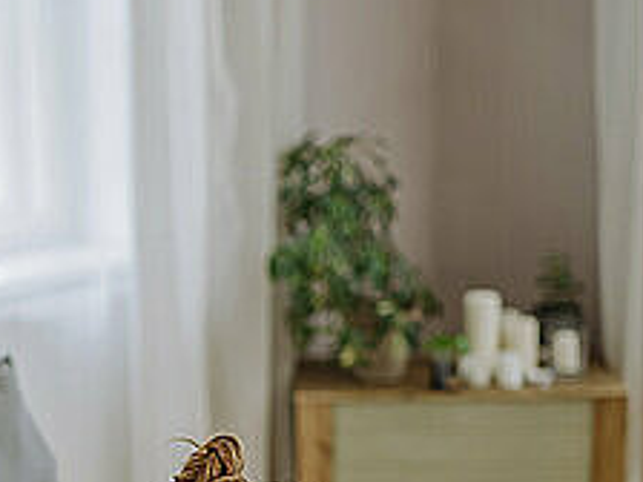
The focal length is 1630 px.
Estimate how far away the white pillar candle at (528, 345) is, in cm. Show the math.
Edge pixels: (529, 314), (530, 377)
Physical size: about 14.3 cm
Apparent size = sqrt((530 - 529)^2 + (377 - 314)^2) = 63 px
Distance from the camera = focal length * physical size / apparent size = 1630 * 14.3 / 63 = 370.0 cm
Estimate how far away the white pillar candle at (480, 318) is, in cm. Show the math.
Edge pixels: (482, 288), (482, 355)
Physical size: about 15.3 cm
Apparent size = 355 - 288 = 67 px
Distance from the camera = focal length * physical size / apparent size = 1630 * 15.3 / 67 = 372.2 cm
